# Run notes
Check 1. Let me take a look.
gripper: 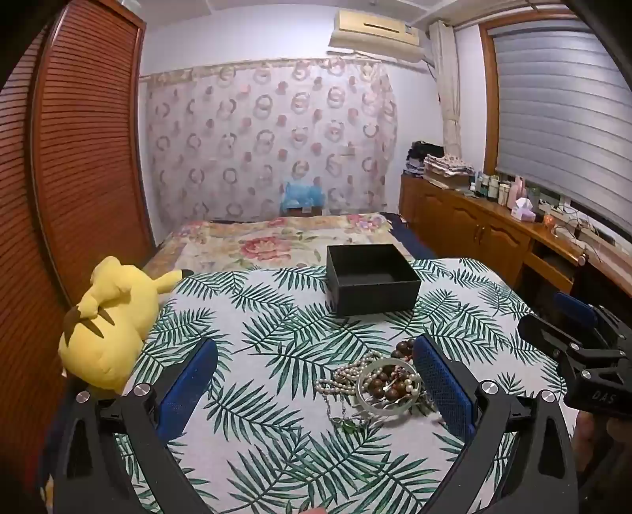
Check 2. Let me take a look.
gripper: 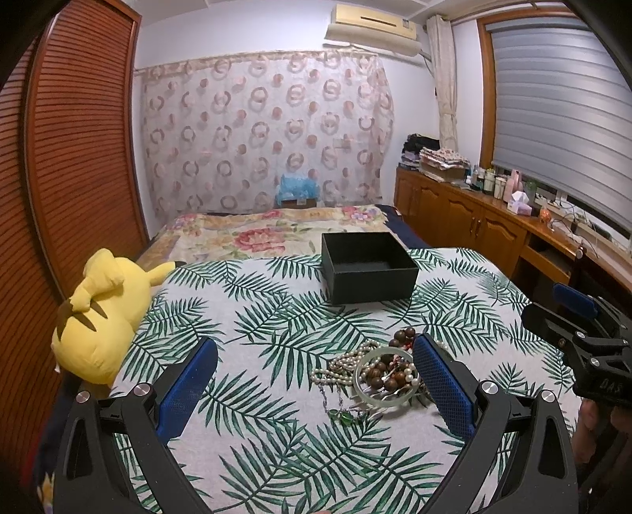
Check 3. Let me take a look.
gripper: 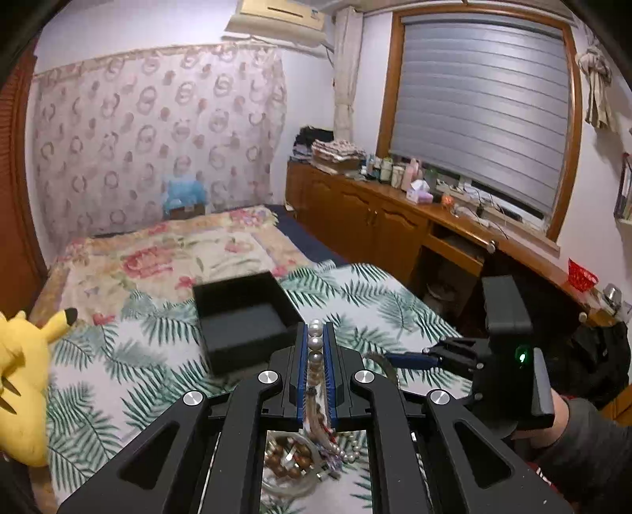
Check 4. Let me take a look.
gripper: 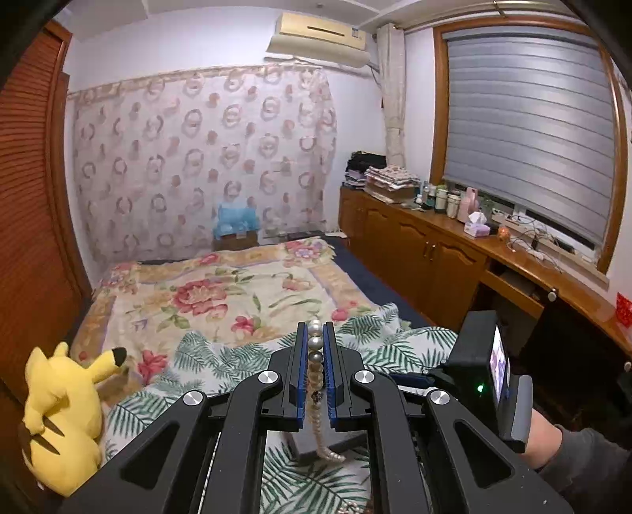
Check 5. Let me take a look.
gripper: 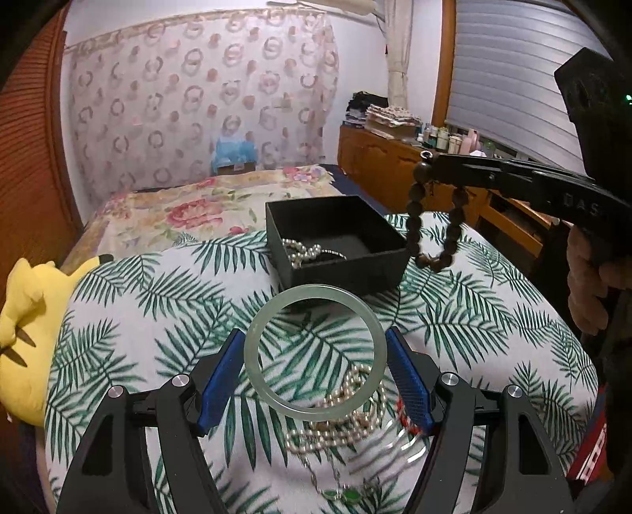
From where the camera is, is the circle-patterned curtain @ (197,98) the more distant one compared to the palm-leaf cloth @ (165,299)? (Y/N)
Y.
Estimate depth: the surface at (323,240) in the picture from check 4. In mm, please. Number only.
1541
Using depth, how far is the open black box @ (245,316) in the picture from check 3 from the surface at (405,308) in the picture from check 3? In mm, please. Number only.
290
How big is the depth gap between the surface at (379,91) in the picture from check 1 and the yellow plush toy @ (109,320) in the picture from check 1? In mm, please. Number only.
1312
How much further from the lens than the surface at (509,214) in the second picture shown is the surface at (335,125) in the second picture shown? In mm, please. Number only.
866
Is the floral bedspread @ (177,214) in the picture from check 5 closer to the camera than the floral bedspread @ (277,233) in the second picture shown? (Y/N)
Y.
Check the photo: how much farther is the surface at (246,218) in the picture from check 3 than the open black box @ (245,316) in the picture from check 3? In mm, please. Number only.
1035
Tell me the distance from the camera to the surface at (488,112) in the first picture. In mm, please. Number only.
1293
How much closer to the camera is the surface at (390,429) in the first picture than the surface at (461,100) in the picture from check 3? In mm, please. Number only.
956
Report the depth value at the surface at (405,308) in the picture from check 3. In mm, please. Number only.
438
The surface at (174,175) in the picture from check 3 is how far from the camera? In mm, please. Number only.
1666
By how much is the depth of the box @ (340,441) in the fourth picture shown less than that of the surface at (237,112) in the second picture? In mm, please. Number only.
1450
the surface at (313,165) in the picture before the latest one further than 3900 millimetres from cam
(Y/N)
N.
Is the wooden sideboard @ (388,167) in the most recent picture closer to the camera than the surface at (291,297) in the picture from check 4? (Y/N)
N.
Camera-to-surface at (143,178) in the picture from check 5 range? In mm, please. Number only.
1531
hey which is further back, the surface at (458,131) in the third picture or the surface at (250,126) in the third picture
surface at (250,126) in the third picture
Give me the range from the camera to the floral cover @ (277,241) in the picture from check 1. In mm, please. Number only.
1298
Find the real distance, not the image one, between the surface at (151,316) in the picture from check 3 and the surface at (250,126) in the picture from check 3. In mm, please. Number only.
1982
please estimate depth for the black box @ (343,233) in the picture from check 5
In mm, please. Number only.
338
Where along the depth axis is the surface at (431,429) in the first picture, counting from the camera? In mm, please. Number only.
195
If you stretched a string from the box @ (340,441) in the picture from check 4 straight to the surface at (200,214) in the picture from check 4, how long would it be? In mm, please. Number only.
1972
